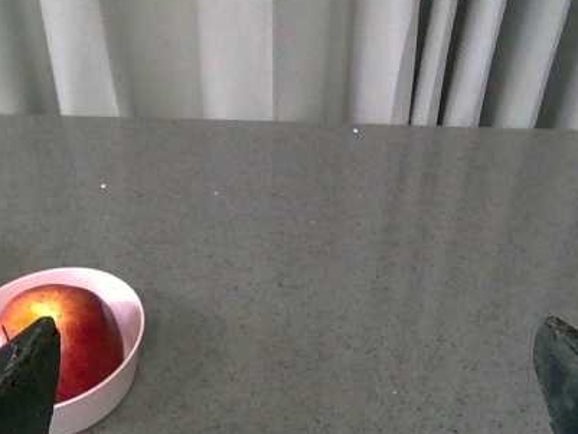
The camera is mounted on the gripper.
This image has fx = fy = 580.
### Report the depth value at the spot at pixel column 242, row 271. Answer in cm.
48.3 centimetres or so.

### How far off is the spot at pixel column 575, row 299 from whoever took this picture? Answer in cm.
Depth: 47.1 centimetres.

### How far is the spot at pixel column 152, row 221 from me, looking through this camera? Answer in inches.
Its depth is about 21.3 inches.

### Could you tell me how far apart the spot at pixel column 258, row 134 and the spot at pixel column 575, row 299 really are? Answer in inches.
Estimated: 15.5 inches.

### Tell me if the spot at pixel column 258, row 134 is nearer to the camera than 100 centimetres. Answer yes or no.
yes

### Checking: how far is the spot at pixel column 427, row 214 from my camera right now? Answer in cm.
Around 56.8 centimetres.

